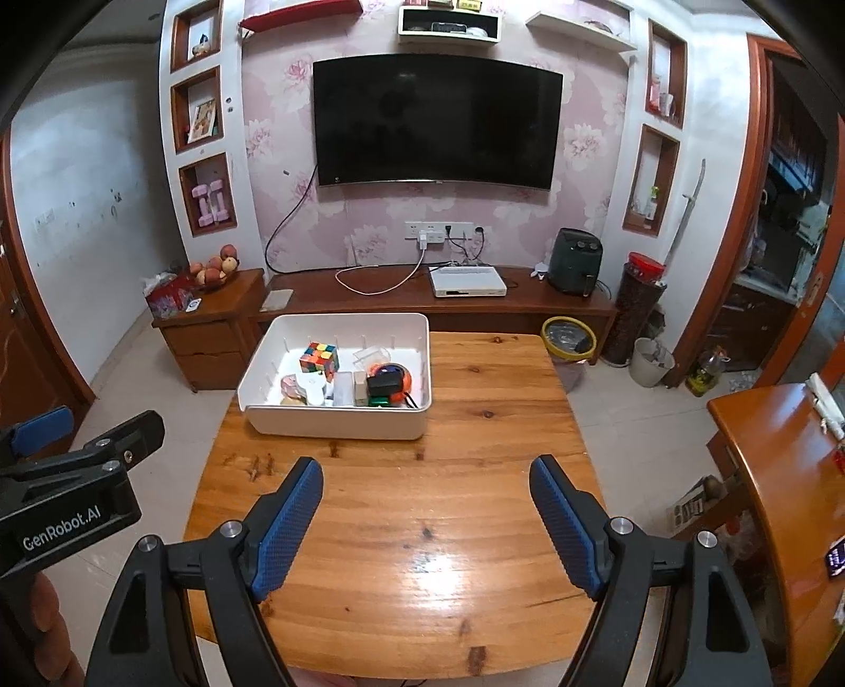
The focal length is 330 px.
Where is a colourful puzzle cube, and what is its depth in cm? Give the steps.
Location: (321, 356)
Edge pixels: (304, 353), (338, 365)
Apparent span = √((338 - 304)² + (365 - 353)²) = 36 px
Real span ≈ 6.8 cm
Distance from the camera = focal length · real span / apparent span = 330 · 6.8 / 36 = 62.3 cm
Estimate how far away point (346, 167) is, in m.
1.174
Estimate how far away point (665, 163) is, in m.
1.119
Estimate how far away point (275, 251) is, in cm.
146.4
